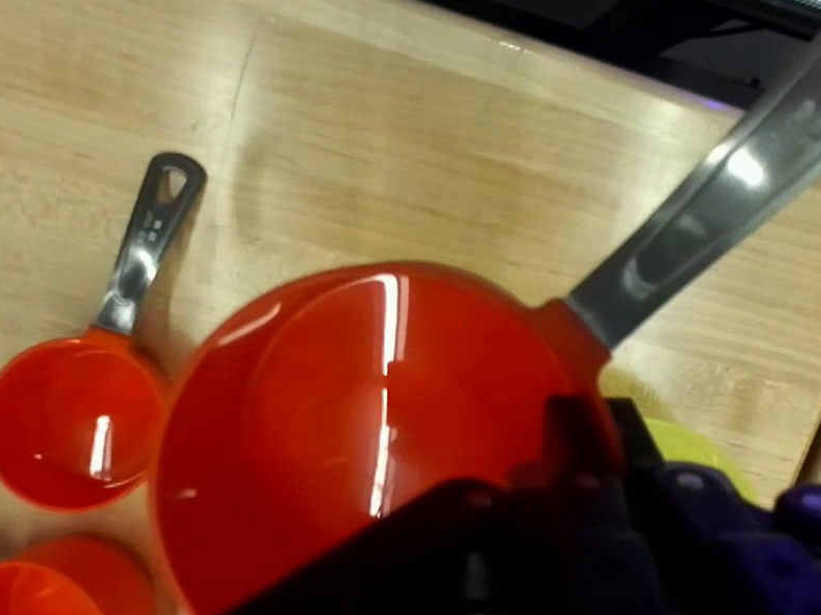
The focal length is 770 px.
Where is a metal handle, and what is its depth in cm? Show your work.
Pixel: (819, 110)
Edge pixels: (732, 129), (792, 197)
Apparent span = sqrt((792 - 732)^2 + (197 - 129)^2) = 91 px
Physical span ≈ 1.8 cm
Depth = focal length * physical span / apparent span = 770 * 1.8 / 91 = 15.2 cm
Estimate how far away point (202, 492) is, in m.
0.162
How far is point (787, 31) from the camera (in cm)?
34.8
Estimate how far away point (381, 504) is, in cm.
18.3
